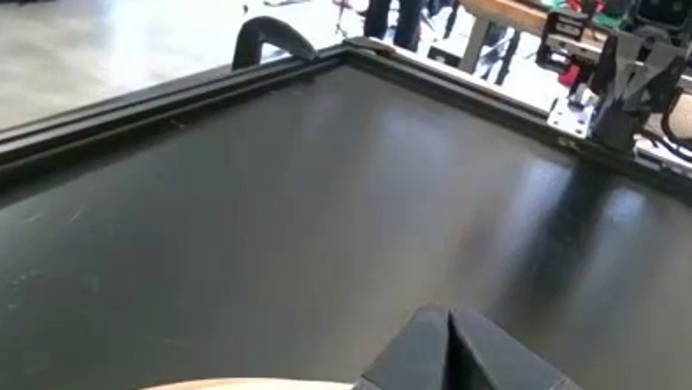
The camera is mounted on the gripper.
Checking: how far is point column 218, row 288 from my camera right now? 34.1 cm.
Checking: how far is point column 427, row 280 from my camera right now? 40.3 cm.
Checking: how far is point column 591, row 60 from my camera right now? 56.1 cm.
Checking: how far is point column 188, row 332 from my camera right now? 30.4 cm.
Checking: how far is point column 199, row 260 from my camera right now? 36.2 cm.
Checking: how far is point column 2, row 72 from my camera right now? 272.5 cm.
